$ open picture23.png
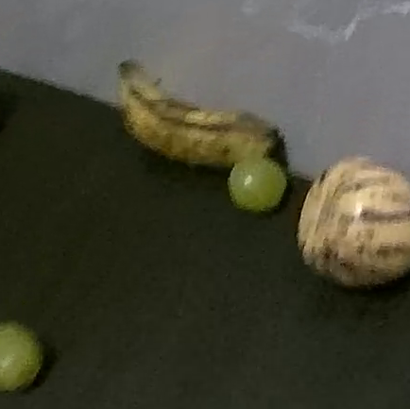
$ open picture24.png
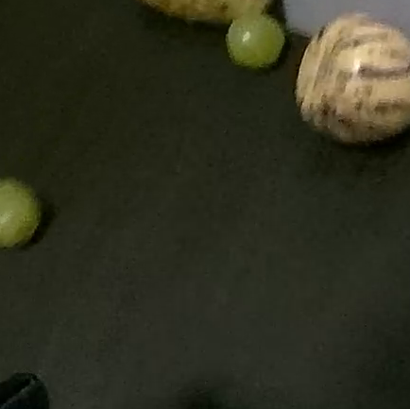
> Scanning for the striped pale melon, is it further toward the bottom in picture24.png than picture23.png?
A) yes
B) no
B)
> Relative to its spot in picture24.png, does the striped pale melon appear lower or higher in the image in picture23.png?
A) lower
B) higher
A)
